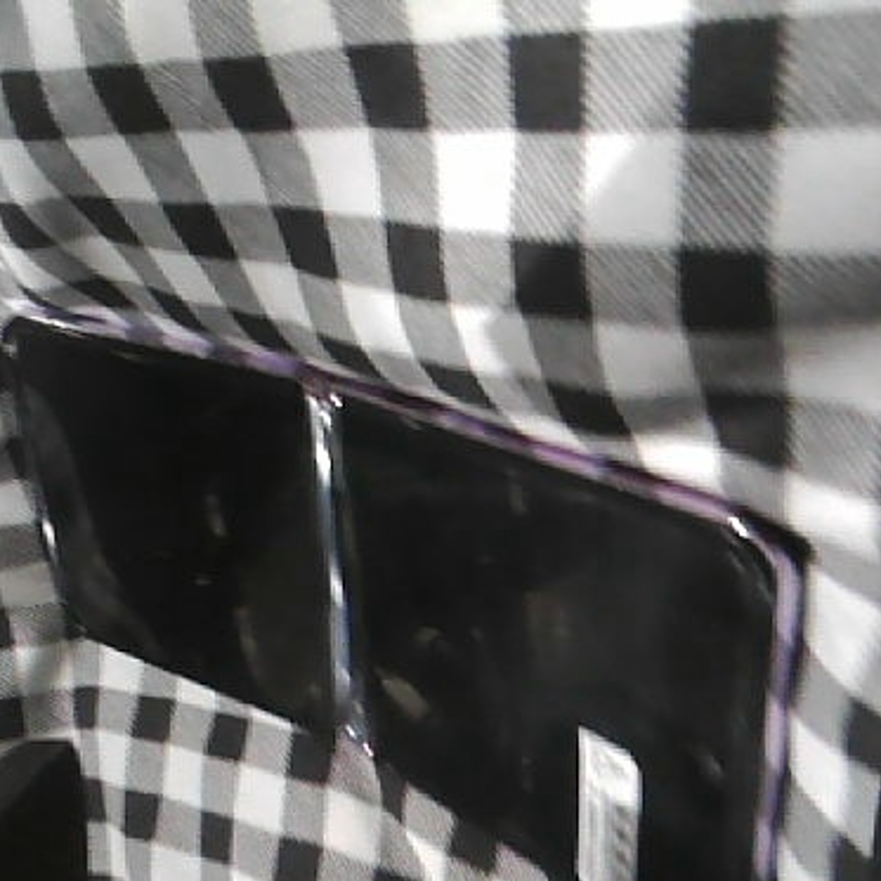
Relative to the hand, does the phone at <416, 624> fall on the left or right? left
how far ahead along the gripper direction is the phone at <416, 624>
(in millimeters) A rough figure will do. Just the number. 68
